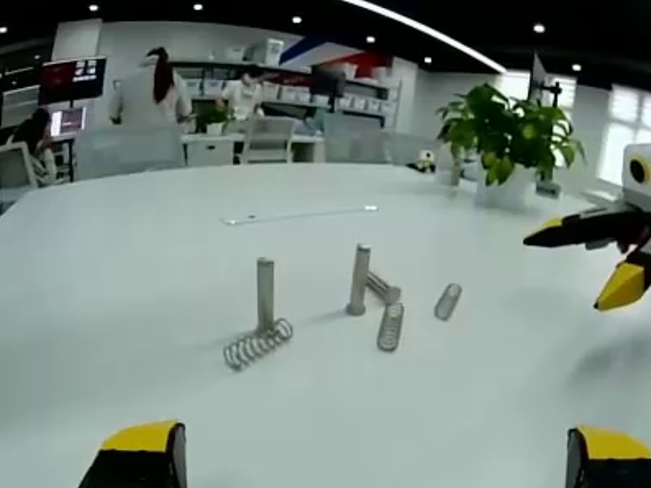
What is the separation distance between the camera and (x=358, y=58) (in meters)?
6.061

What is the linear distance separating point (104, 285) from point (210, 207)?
305 mm

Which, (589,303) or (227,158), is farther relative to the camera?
(227,158)

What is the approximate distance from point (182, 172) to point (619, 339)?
3.375ft

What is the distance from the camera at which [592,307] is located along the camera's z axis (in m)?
0.314

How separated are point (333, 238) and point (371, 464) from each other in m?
0.338

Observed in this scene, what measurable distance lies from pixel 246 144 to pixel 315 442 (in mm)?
3020

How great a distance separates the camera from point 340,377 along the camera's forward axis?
206 mm

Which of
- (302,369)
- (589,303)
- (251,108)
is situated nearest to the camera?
(302,369)

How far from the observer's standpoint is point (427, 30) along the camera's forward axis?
14.565 feet

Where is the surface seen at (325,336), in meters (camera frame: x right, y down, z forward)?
(-0.001, 0.067, 0.247)

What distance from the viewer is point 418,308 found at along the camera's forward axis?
0.296 metres

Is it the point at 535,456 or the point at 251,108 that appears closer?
the point at 535,456

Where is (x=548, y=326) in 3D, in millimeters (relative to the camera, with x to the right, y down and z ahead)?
(208, 76, 270)

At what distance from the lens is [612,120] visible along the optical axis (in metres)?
3.937

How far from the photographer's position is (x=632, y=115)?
3622mm

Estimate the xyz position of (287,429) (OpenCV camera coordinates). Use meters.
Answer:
(-0.023, 0.096, 0.162)

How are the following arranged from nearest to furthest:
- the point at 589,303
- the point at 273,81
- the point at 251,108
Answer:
the point at 589,303
the point at 251,108
the point at 273,81

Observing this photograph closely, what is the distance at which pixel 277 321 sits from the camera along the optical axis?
0.827 ft

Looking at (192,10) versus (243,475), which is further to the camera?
(192,10)

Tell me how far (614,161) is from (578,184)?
0.860 meters

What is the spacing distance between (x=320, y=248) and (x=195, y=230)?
0.585ft

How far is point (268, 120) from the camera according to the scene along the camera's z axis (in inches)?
116.23
